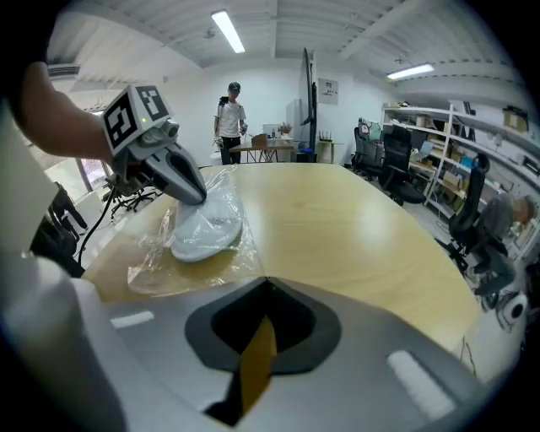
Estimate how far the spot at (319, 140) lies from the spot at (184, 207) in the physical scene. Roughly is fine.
3.1 m
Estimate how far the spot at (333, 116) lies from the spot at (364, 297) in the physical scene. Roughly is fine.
3.5 m
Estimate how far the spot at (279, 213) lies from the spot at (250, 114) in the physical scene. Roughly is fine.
3.2 m
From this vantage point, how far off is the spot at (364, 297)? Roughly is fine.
0.1 m
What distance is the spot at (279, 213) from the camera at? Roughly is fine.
0.2 m
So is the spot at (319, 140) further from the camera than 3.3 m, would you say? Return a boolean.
false
